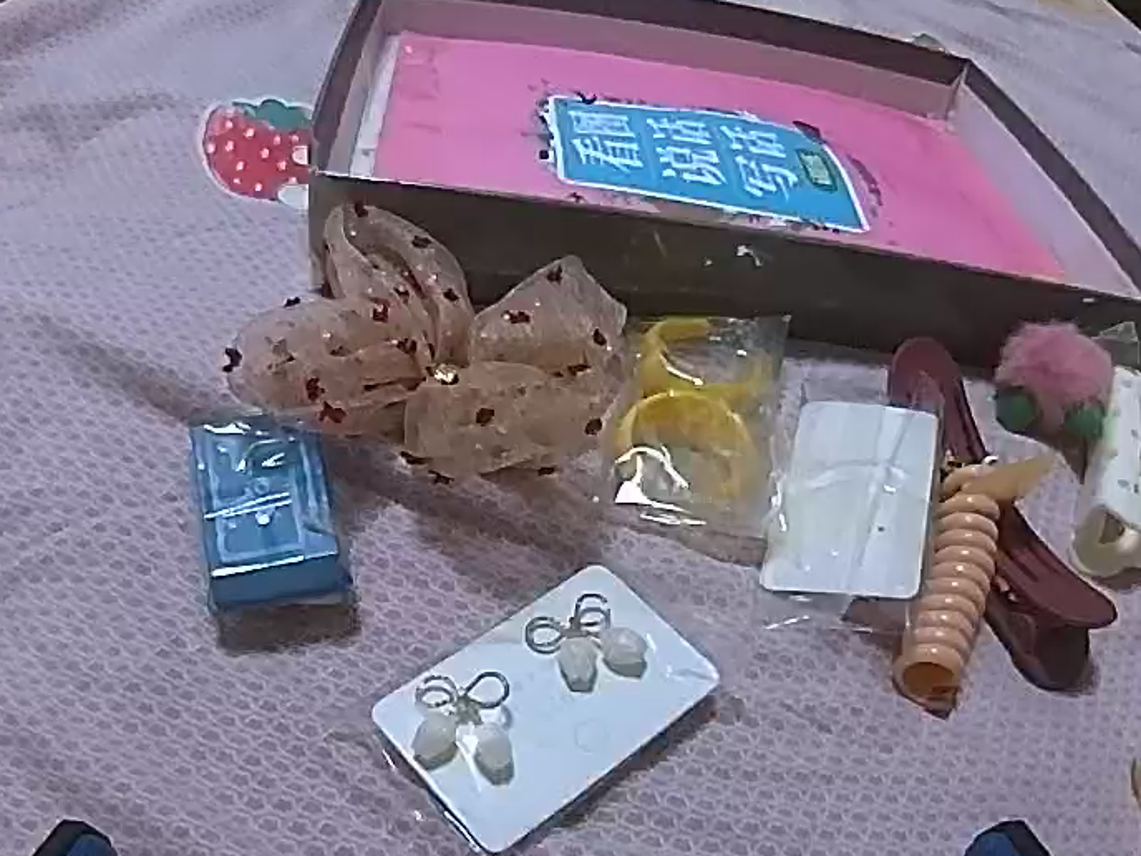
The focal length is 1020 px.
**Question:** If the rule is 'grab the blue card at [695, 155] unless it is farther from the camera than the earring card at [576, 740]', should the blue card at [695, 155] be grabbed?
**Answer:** no

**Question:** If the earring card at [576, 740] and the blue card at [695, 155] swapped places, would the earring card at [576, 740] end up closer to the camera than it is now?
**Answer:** no

